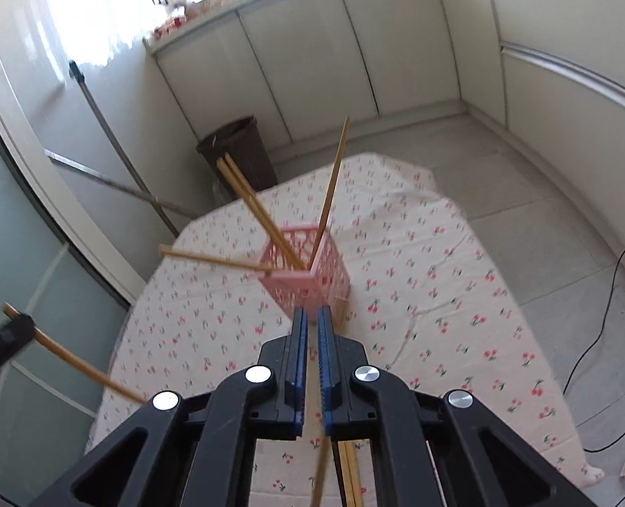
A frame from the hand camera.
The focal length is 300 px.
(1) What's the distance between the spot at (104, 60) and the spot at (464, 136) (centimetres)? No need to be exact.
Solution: Approximately 137cm
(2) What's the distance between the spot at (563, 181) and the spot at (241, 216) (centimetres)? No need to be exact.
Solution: Approximately 89cm
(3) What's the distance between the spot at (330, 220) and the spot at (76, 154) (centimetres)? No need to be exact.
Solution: Approximately 67cm
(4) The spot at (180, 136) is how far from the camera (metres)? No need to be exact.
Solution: Approximately 1.08m
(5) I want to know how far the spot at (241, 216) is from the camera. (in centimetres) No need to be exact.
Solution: Approximately 60cm
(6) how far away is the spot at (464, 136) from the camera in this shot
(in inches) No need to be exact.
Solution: Approximately 40in
